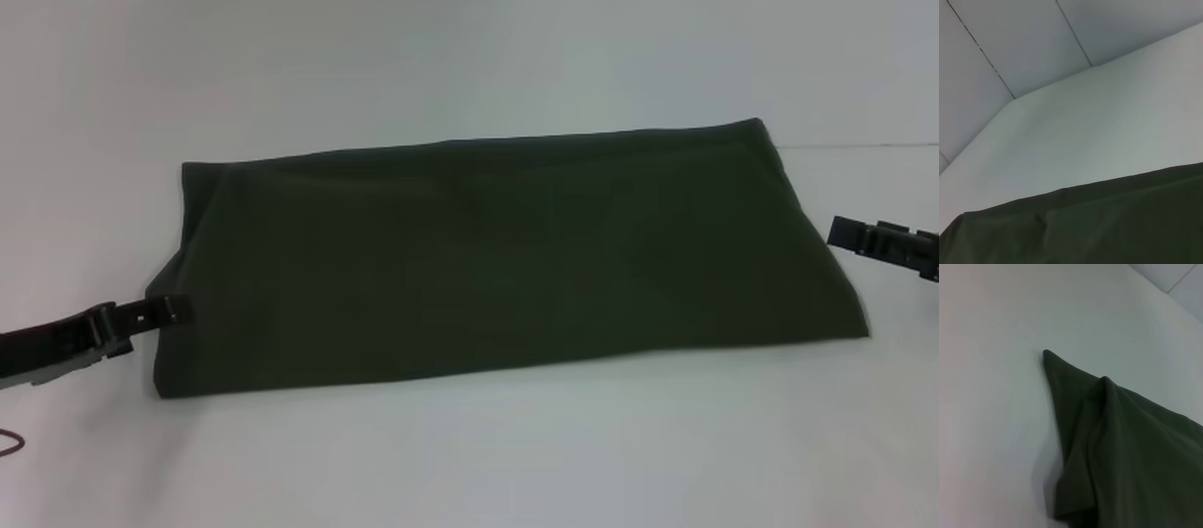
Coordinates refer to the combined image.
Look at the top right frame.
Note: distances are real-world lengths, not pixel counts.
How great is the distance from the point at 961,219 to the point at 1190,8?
731 millimetres

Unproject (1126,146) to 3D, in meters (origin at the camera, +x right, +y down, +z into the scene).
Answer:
(0.092, 0.023, 0.553)

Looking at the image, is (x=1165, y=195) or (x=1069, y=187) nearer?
(x=1165, y=195)

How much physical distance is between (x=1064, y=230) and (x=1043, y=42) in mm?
753

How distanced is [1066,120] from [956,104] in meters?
0.482

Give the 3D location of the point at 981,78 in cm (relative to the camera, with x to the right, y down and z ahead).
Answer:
(-32.3, -19.1, 119.1)

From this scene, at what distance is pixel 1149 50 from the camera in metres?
0.898

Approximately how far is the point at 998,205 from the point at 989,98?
66.3 cm

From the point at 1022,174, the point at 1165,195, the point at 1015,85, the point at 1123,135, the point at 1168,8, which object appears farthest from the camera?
the point at 1015,85

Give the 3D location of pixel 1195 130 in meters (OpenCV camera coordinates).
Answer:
(0.179, -0.003, 0.488)

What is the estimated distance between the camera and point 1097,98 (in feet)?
2.669

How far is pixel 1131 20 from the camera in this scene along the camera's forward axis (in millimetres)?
924

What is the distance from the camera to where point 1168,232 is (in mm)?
357

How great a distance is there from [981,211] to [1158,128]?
1.199 ft

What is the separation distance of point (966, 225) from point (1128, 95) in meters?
0.423

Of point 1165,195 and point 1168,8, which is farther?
point 1168,8

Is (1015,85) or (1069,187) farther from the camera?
(1015,85)

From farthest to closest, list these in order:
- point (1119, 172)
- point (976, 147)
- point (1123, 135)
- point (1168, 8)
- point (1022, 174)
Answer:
point (976, 147) → point (1168, 8) → point (1022, 174) → point (1123, 135) → point (1119, 172)

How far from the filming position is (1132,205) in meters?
0.420

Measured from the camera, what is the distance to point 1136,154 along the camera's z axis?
0.516 meters

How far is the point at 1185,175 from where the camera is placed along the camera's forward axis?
0.415 meters

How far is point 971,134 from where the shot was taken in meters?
1.138

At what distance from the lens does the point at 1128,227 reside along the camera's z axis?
39.4 cm
